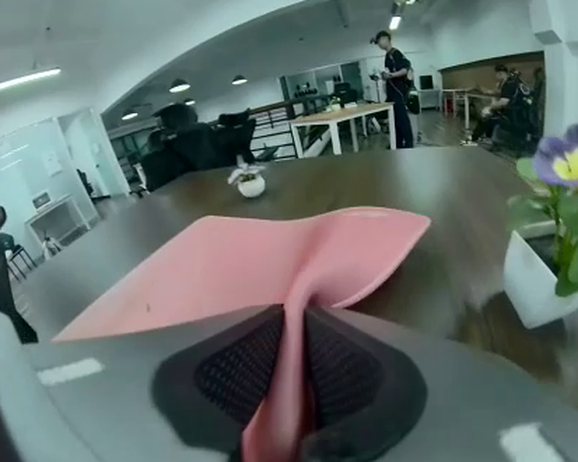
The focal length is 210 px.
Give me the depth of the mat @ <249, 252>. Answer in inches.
around 12.0 in
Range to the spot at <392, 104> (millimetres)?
around 2160 mm
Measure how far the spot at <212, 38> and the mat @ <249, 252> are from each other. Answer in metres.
around 3.239 m
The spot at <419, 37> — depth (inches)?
around 126.7 in
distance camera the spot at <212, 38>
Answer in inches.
around 79.3 in
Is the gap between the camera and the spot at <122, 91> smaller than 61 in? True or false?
false
